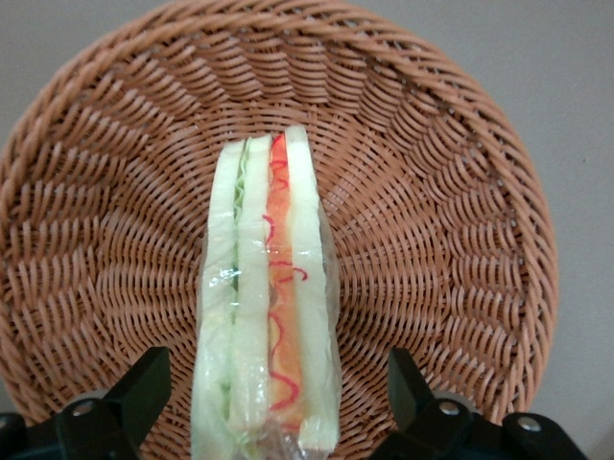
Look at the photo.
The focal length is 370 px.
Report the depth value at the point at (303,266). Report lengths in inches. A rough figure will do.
6 in.
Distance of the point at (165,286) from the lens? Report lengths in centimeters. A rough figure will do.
23 cm.
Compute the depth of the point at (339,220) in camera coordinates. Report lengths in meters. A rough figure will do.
0.22 m.
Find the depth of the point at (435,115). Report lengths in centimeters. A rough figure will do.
18 cm.
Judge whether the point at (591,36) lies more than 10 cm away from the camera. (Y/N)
Y.
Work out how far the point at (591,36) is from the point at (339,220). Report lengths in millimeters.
180 mm.
